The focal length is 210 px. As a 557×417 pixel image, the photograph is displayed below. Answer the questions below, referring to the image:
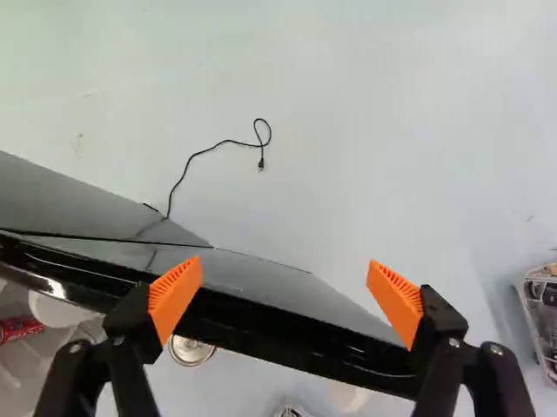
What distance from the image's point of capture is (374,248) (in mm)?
1029

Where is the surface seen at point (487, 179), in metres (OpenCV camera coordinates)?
(1.077, -0.212, 1.097)

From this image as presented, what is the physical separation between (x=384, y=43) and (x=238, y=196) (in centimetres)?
127.3

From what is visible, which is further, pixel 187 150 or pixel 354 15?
pixel 354 15

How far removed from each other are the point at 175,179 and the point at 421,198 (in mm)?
1269

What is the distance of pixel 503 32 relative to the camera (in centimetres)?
128.3

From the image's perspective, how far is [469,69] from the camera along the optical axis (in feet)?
3.97

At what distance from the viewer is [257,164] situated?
1.08 metres

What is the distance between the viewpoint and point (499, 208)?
1.07 meters

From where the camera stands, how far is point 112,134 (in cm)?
108.7

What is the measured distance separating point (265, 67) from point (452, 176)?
1.20 meters

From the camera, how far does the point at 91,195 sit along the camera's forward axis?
58.3cm

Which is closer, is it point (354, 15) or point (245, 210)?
point (245, 210)

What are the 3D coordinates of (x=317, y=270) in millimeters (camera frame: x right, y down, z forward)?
(146, 251, 1003)

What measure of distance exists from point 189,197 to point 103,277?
91.6 centimetres

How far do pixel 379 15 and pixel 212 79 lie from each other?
1122 millimetres

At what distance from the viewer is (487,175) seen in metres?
1.10

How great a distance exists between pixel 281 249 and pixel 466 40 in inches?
68.46

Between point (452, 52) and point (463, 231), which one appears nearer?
point (463, 231)

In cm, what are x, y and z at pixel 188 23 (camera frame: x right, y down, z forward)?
(-59.4, -118.5, 122.1)

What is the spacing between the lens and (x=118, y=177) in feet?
3.44
